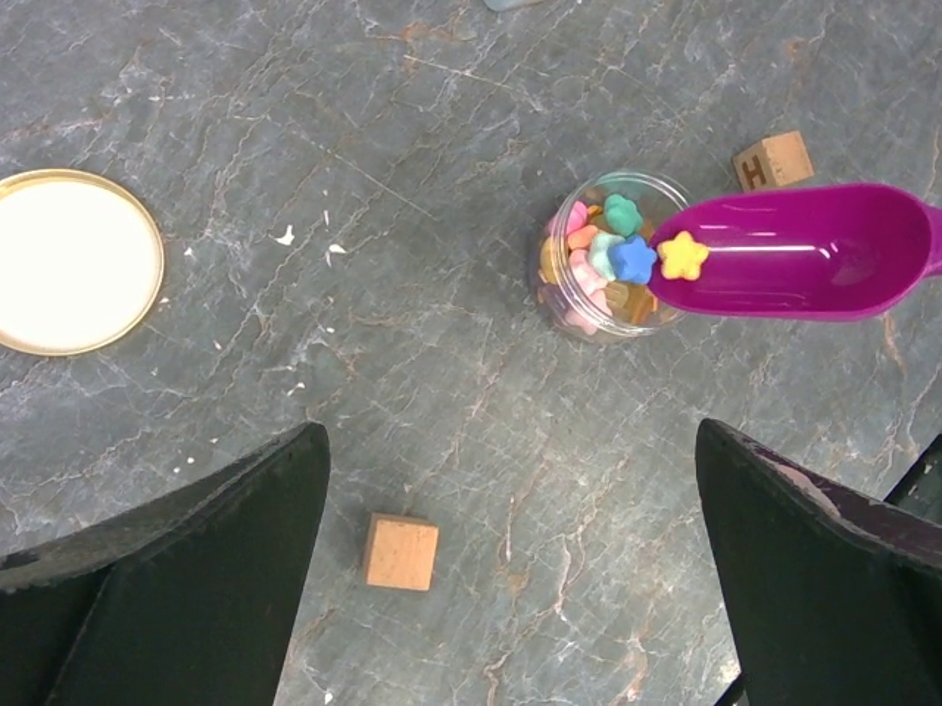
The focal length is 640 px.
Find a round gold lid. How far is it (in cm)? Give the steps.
Location: (55, 258)
Edges: (53, 169), (53, 355)
Size in pixels = 355 - 169 = 186 px
Real size ~ 8.6 cm
Distance from the camera = focal length * real size / size in pixels = 640 * 8.6 / 186 = 29.6 cm
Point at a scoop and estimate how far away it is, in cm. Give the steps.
Location: (822, 253)
Edges: (890, 187), (890, 306)
Size in pixels = 306 - 187 = 119 px
Real size ~ 5.1 cm
Distance from the camera = focal length * real size / size in pixels = 640 * 5.1 / 119 = 27.4 cm
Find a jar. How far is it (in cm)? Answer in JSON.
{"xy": [630, 315], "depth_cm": 34.3}
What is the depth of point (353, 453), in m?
0.322
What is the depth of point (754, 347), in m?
0.395
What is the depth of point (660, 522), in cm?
36.5
